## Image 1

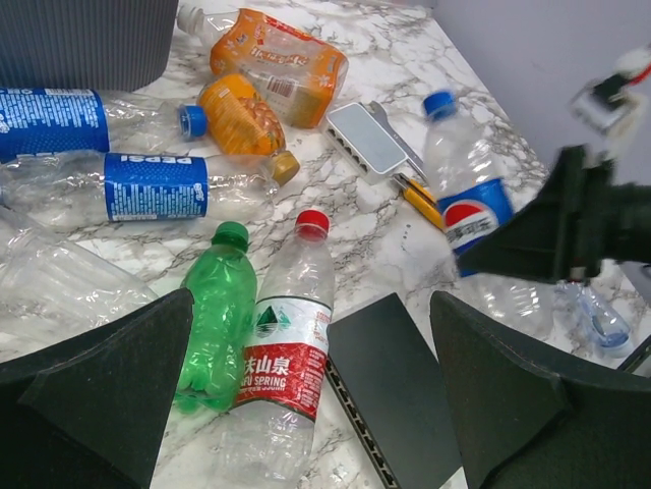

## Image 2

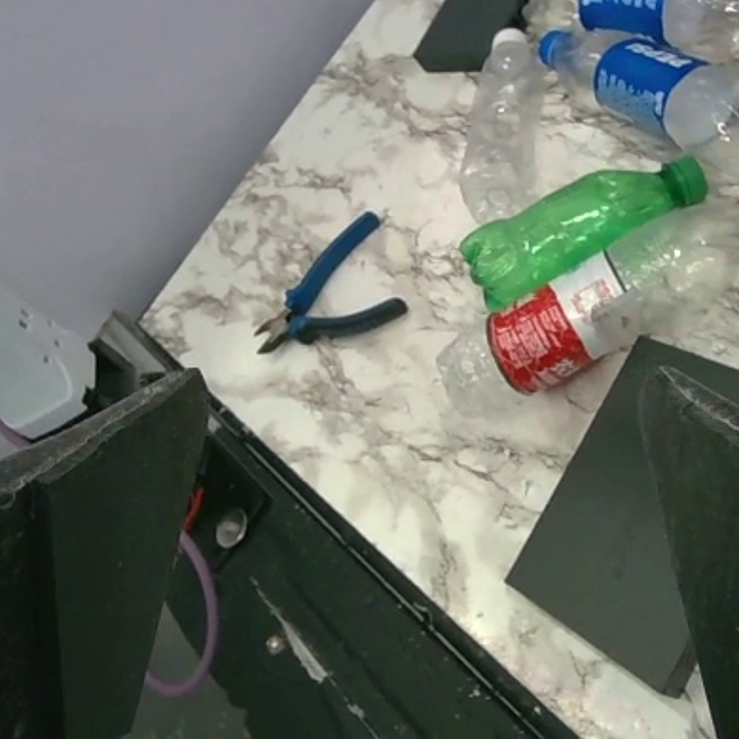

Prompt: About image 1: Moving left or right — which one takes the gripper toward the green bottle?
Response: Left.

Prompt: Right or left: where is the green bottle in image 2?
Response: Right.

